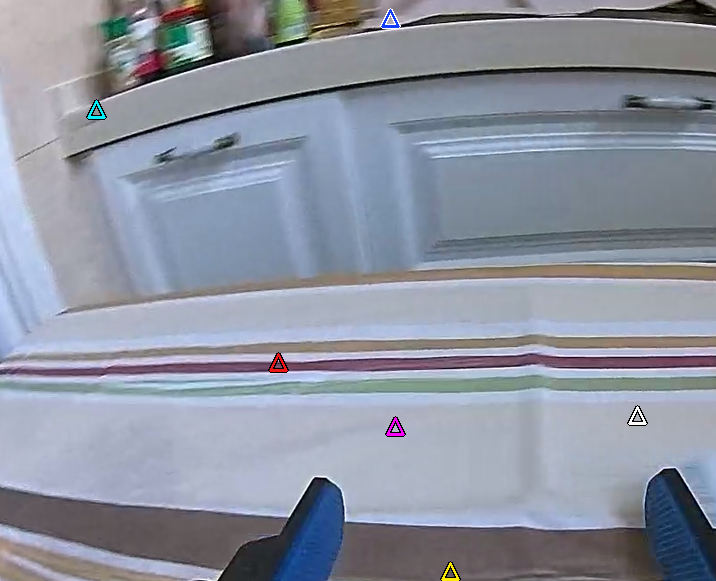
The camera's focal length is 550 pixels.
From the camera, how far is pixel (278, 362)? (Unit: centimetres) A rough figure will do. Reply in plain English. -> It's about 35 centimetres away.
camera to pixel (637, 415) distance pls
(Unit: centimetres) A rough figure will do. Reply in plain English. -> Close to 24 centimetres.
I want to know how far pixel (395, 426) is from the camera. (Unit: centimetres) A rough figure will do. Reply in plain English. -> It's 27 centimetres away.
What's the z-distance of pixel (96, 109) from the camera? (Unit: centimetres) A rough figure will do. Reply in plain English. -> Approximately 68 centimetres.
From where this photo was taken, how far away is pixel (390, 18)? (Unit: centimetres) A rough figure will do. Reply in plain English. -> I'd estimate 67 centimetres.
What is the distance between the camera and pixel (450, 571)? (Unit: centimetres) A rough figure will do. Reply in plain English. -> 19 centimetres or so.
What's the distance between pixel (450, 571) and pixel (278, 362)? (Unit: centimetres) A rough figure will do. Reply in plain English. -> My estimate is 19 centimetres.
